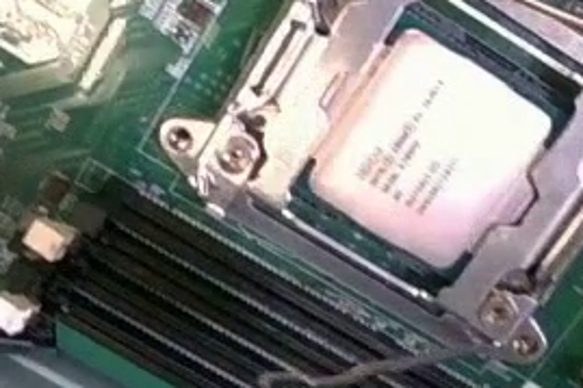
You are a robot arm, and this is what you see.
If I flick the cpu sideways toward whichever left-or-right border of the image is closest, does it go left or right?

Right

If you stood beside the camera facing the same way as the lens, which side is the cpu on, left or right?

Right

